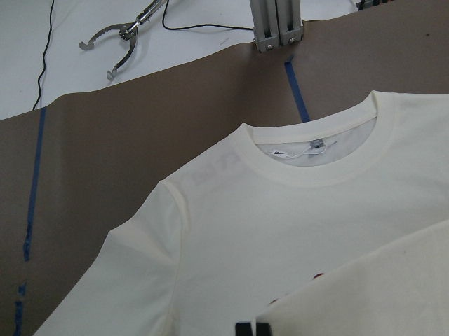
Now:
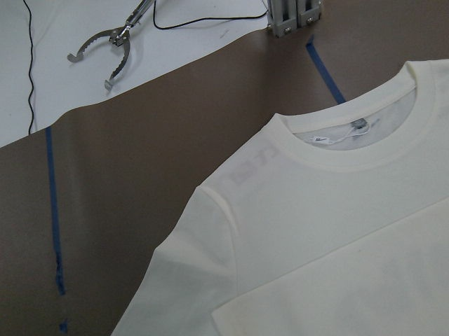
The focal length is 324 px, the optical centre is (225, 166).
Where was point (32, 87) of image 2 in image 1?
[44, 68]
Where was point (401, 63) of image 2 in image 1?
[368, 91]
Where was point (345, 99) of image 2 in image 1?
[310, 118]
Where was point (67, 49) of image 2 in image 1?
[81, 37]
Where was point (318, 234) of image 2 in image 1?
[258, 240]
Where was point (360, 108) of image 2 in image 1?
[320, 129]
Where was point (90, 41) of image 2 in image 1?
[101, 32]
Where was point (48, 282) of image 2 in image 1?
[17, 247]
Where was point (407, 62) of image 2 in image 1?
[372, 92]
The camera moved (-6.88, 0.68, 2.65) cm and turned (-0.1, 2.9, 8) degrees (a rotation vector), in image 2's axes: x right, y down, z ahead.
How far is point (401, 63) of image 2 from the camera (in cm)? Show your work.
Same point in image 1: (368, 91)
Lens distortion: small
Without the rotation = (368, 91) rotated by (0.1, -2.9, -8) degrees = (337, 74)
Parallax in x = 337 − 401 = -64 px
Pixels from centre = 337 − 225 = 112 px
Depth = (focal length × move right − pixels from centre × move ahead) ÷ parallax = (324 × (-6.88) − 112 × 2.65) ÷ (-64) = (-2229.12 − 296.8) ÷ (-64) = -2525.92 ÷ (-64) = 39.5 cm
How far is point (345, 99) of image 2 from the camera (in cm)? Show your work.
Same point in image 1: (310, 118)
Lens distortion: small
Without the rotation = (310, 118) rotated by (0.1, -2.9, -8) degrees = (285, 108)
Parallax in x = 285 − 345 = -60 px
Pixels from centre = 285 − 225 = 60 px
Depth = (focal length × move right − pixels from centre × move ahead) ÷ parallax = (324 × (-6.88) − 60 × 2.65) ÷ (-60) = (-2229.12 − 159) ÷ (-60) = -2388.12 ÷ (-60) = 39.8 cm
